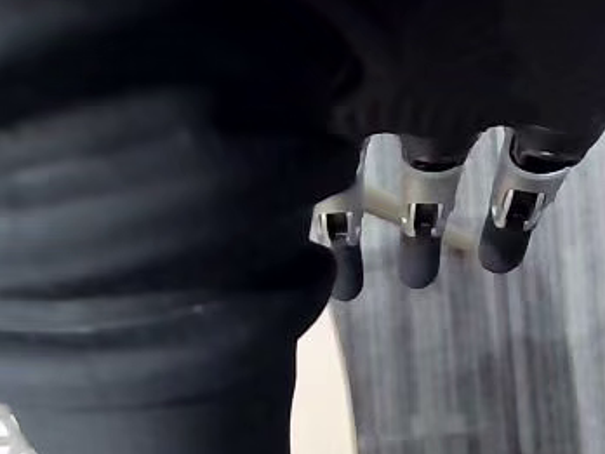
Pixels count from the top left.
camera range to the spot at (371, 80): 7.0 cm.
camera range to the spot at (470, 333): 61.1 cm.
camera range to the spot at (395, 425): 64.6 cm.
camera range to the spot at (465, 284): 62.7 cm.
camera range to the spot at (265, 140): 5.1 cm.
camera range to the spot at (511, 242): 17.4 cm.
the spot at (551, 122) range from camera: 9.8 cm.
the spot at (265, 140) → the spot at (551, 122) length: 6.9 cm.
